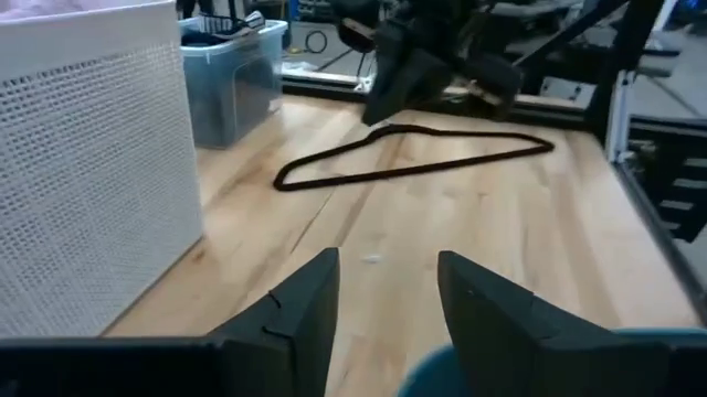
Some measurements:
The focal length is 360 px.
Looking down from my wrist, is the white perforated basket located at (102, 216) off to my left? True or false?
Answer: true
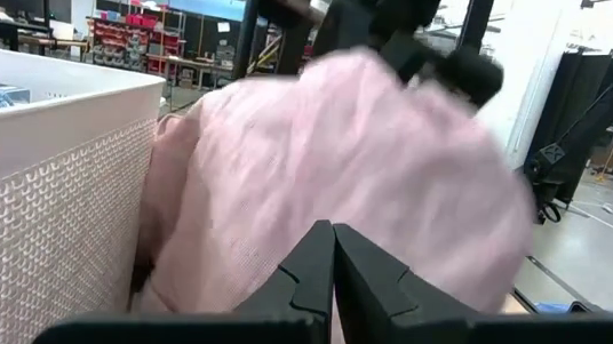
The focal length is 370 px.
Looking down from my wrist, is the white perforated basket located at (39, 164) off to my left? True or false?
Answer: true
